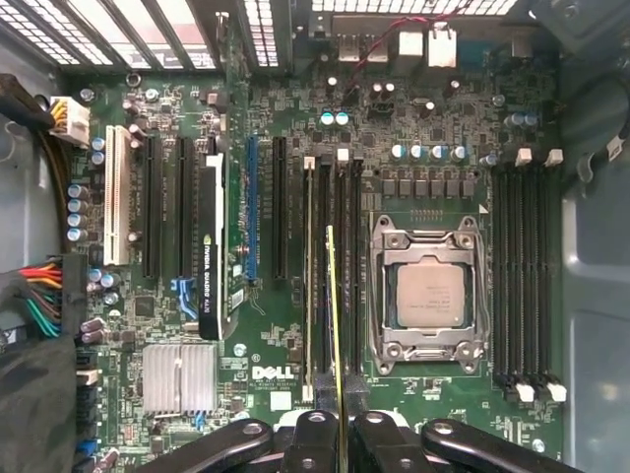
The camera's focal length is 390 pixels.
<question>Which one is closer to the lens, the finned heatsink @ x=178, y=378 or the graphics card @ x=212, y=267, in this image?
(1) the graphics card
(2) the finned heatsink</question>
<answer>1</answer>
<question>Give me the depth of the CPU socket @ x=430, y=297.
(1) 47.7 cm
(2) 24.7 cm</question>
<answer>2</answer>
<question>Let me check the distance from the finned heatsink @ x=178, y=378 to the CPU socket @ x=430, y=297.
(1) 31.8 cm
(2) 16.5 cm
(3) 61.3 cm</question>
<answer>2</answer>
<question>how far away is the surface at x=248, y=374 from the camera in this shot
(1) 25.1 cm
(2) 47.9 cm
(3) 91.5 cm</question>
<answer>1</answer>
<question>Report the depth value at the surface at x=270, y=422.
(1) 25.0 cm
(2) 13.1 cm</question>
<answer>1</answer>
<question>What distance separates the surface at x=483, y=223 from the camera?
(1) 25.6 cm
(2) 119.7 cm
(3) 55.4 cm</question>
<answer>1</answer>
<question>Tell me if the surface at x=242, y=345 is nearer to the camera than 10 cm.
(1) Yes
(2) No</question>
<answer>2</answer>
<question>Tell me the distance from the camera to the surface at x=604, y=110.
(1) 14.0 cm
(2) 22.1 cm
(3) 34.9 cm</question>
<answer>2</answer>
